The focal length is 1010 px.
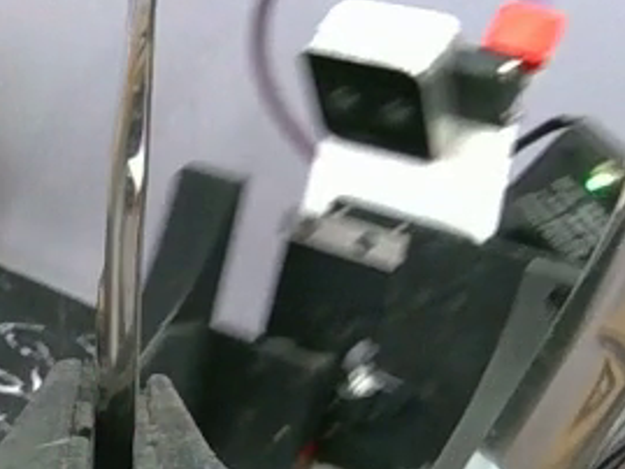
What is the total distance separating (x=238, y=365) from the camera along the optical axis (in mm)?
315

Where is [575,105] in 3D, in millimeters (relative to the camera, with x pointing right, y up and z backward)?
(178, 90, -749)

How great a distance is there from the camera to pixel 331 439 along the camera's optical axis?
0.318m

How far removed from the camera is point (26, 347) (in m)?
0.823

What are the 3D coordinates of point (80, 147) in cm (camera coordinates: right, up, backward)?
(-19.4, 7.3, -82.0)

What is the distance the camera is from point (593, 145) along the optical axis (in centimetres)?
35.4

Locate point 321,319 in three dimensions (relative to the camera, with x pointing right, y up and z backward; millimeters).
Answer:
(2, -26, -318)

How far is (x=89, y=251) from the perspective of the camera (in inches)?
34.81

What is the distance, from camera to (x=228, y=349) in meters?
0.317

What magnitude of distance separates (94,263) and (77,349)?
84 millimetres

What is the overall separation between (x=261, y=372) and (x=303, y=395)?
15 millimetres

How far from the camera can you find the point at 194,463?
0.333ft

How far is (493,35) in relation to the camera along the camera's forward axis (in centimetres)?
30.5

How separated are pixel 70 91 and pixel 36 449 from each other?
0.720m

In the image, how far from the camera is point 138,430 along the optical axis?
113 mm
